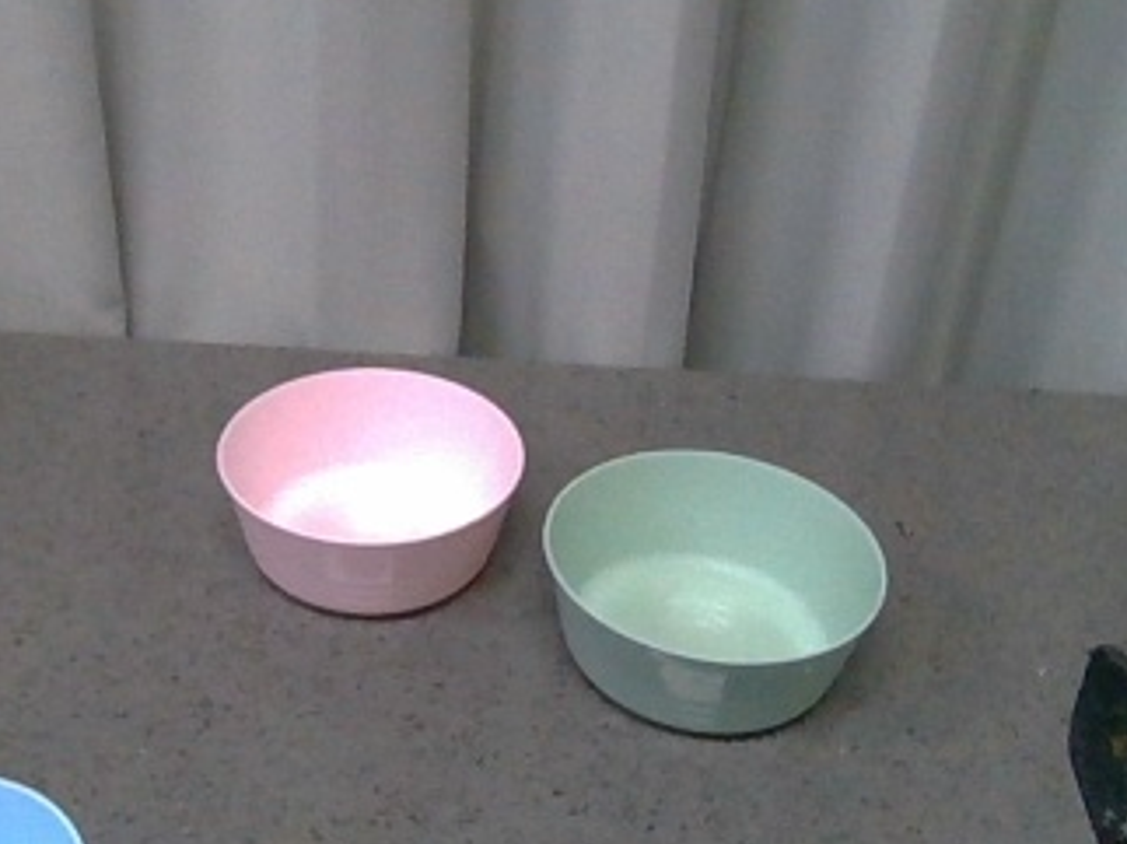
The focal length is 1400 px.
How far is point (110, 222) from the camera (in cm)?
70.0
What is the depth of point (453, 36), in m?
0.630
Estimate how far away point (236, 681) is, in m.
0.498
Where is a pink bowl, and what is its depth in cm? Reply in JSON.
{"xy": [369, 478], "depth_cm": 59.6}
